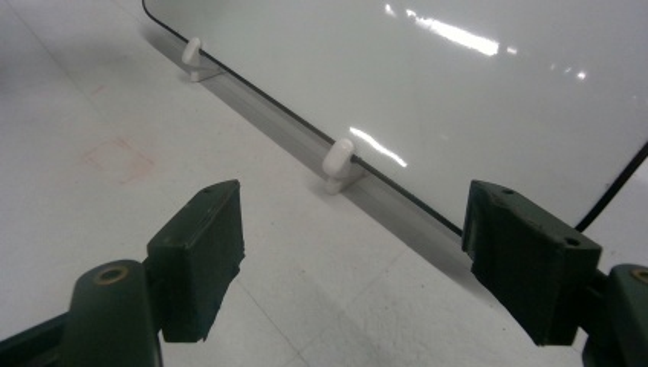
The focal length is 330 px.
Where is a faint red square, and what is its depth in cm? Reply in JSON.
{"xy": [115, 158], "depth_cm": 22.1}
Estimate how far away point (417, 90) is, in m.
0.173
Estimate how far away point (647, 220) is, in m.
0.202
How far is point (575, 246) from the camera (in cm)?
6.6
